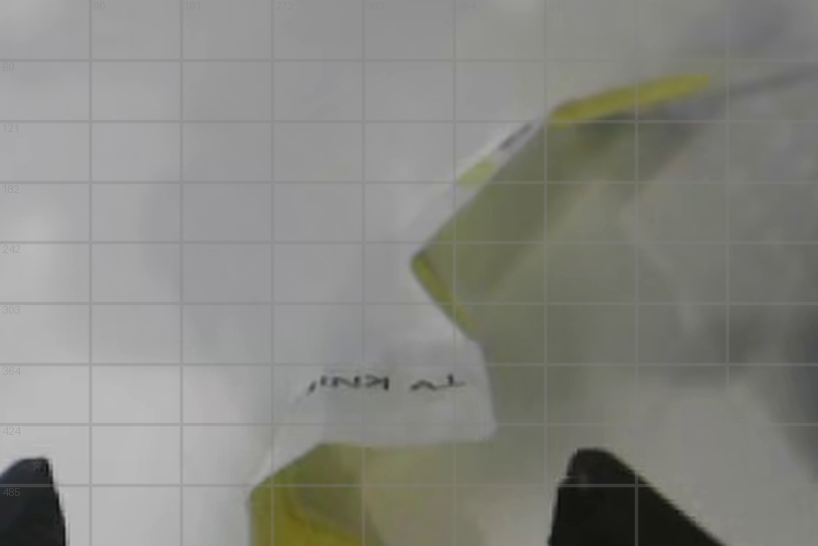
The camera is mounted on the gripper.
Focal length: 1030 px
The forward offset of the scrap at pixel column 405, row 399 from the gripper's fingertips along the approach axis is 4.0 cm.
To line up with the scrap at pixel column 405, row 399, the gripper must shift right.
